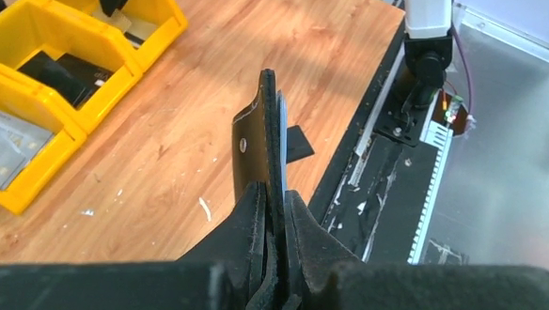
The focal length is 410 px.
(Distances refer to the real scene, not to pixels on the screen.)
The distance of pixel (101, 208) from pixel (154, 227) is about 6.9 cm.
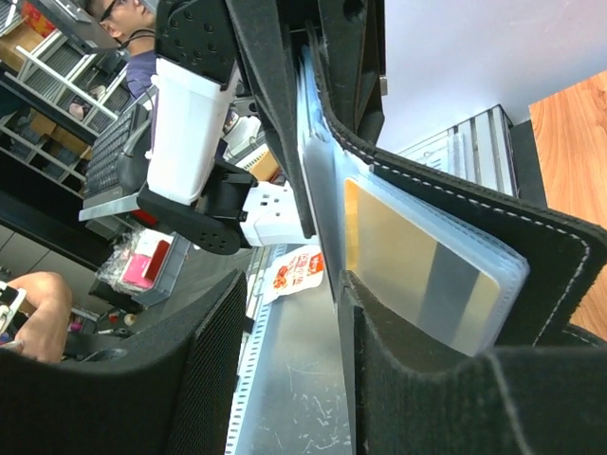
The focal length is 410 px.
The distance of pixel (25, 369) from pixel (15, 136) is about 490.9 cm.
